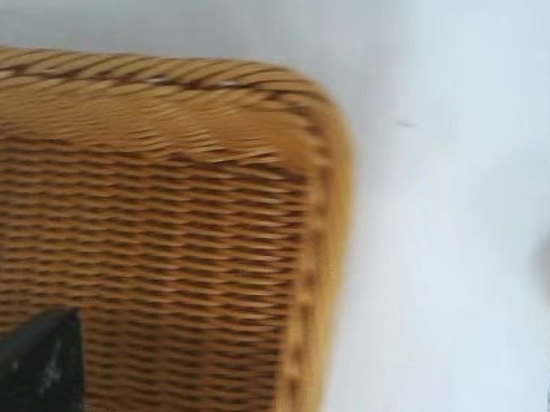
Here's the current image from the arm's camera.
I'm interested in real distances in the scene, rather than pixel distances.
Q: For the log: distance between pixel (389, 102) and pixel (462, 111)? A rough figure will do.
A: Roughly 0.03 m
Q: For the log: distance between pixel (319, 31) and pixel (410, 222)? A rough figure will do.
A: Roughly 0.10 m
Q: For the log: distance between pixel (498, 283) and pixel (124, 79)? A rough figure will do.
A: Roughly 0.17 m
Q: If I'm looking through this camera, how far away is pixel (389, 102)? A rough figure will do.
A: Roughly 0.29 m
